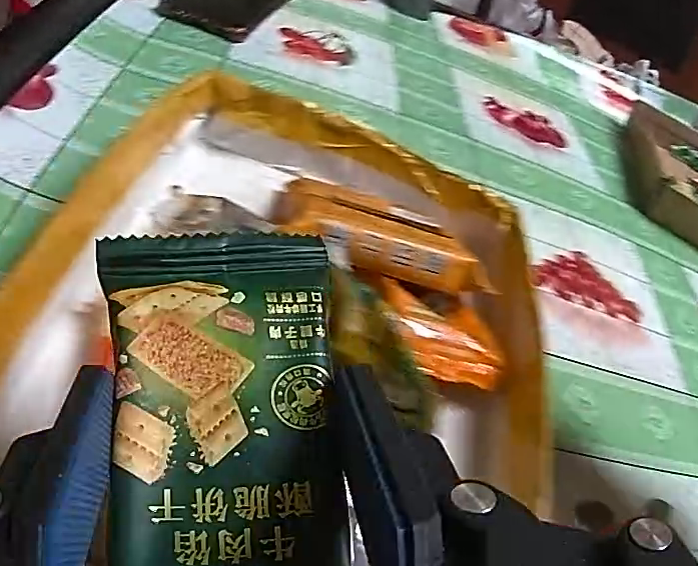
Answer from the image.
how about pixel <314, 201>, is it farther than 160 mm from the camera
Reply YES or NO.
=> YES
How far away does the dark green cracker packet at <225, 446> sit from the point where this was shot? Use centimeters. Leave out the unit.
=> 11.1
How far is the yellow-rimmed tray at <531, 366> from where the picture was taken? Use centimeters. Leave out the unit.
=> 25.1
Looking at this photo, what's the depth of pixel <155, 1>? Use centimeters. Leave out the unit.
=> 45.1
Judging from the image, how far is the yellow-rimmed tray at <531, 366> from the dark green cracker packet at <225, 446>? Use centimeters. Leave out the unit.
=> 17.2
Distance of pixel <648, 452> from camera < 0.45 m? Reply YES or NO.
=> YES
